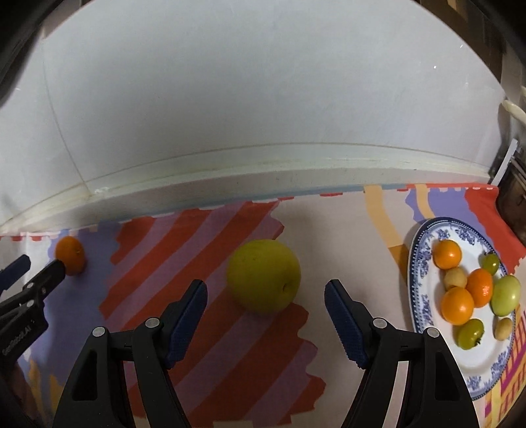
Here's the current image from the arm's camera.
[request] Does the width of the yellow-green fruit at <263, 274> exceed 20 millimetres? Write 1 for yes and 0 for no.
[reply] 1
